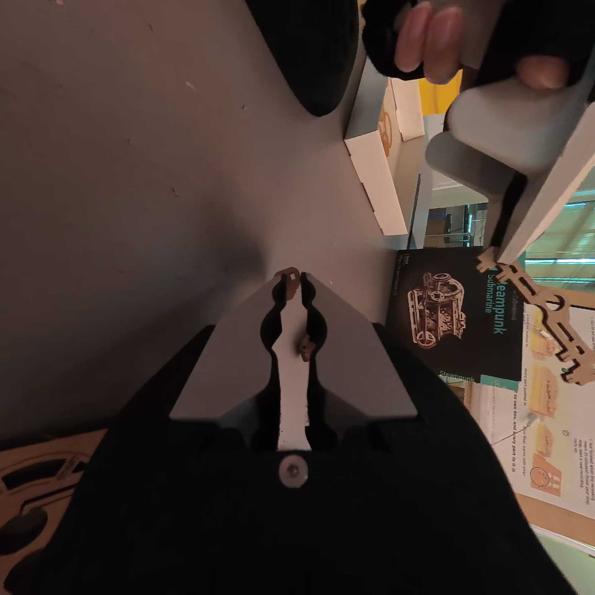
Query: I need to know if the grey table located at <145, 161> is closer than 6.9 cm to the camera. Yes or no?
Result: no
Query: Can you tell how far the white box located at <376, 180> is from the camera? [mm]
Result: approximately 275 mm
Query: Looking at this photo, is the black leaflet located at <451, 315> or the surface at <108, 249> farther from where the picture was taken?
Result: the black leaflet located at <451, 315>
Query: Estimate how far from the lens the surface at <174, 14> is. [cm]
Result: approximately 10 cm
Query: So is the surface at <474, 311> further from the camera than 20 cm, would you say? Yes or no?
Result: yes
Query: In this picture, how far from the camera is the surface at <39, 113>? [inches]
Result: approximately 3 in
